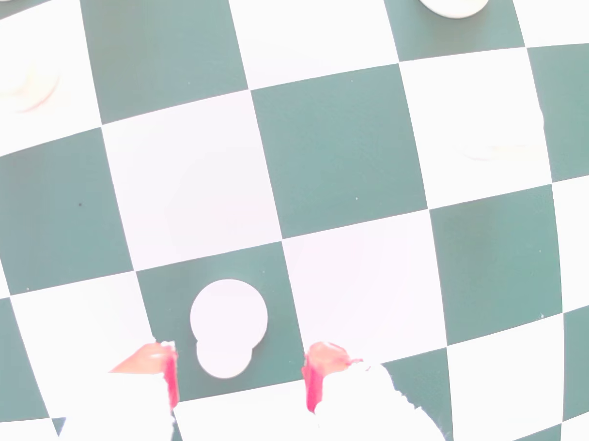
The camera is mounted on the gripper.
Find the distance between the pawn at pixel 228,324 and the camera. about 0.143 m
